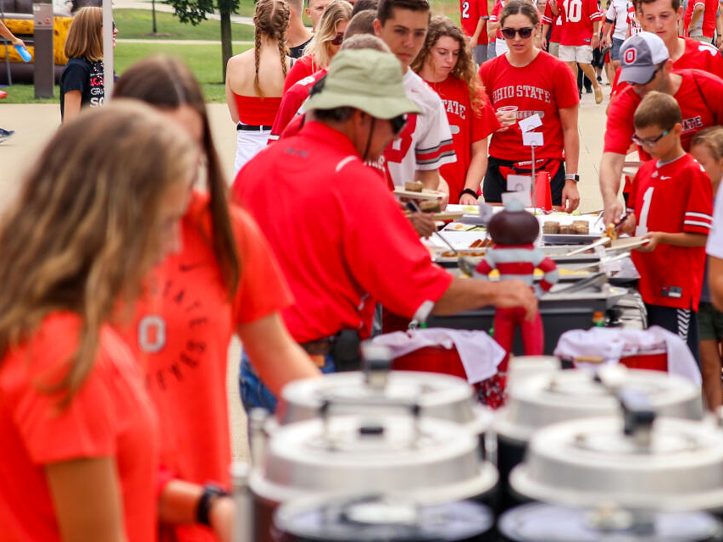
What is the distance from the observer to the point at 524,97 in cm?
842

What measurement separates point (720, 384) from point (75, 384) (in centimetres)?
472

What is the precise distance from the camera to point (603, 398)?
2273 millimetres

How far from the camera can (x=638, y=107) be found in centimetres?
610

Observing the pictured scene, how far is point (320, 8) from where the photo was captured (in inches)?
413

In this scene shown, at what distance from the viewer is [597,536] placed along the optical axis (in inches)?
71.1

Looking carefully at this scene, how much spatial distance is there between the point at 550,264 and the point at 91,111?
7.95 feet

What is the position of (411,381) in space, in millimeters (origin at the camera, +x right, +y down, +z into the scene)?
(85, 187, 2387)

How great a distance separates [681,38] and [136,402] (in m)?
6.19

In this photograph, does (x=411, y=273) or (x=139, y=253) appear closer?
(x=139, y=253)

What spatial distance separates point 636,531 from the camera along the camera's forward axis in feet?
5.93

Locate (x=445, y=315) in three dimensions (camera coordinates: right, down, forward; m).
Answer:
(0.26, 0.14, 4.39)

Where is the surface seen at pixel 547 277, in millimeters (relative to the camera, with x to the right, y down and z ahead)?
(616, 21, 4623)

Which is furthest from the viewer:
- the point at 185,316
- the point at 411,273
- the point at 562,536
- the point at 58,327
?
the point at 411,273

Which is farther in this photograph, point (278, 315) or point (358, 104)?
point (358, 104)

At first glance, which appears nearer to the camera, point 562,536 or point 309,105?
point 562,536

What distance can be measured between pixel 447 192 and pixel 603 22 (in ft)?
61.9

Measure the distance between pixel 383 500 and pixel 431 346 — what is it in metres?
2.70

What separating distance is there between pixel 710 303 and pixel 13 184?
430cm

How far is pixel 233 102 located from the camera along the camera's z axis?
881 cm

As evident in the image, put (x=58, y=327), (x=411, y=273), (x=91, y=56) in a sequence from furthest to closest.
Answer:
(x=91, y=56) > (x=411, y=273) > (x=58, y=327)

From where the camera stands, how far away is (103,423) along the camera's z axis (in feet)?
7.32

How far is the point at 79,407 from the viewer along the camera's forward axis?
2203mm
